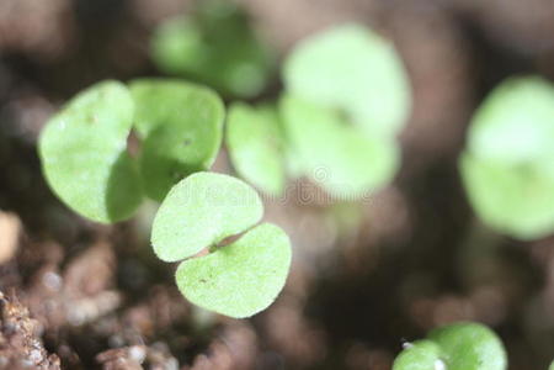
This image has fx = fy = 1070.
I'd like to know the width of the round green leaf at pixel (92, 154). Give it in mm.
7 mm.

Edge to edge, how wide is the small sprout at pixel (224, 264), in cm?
1.1 cm.

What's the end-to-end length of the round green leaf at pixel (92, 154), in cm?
1.0 cm.

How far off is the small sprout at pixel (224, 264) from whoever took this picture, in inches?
3.0 in.

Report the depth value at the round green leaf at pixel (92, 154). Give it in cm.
8.2 cm.

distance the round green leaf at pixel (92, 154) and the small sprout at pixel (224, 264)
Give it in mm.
14 mm.

